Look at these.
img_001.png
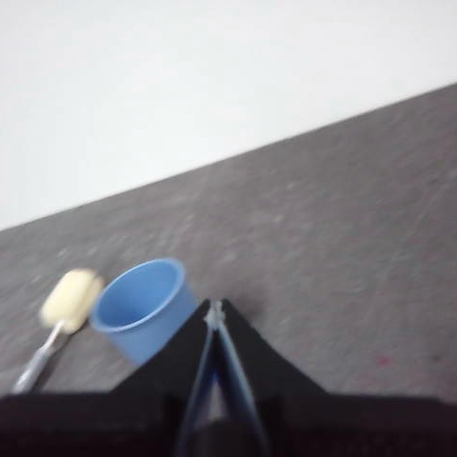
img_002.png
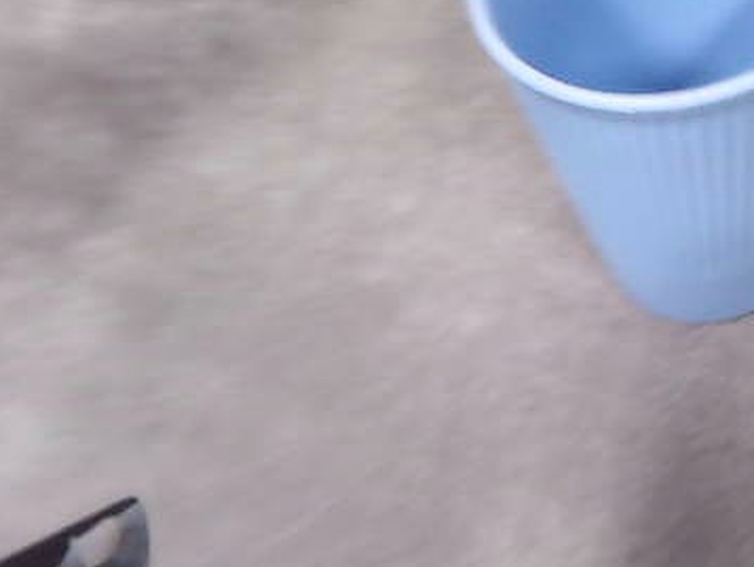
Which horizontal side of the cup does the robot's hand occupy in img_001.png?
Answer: right
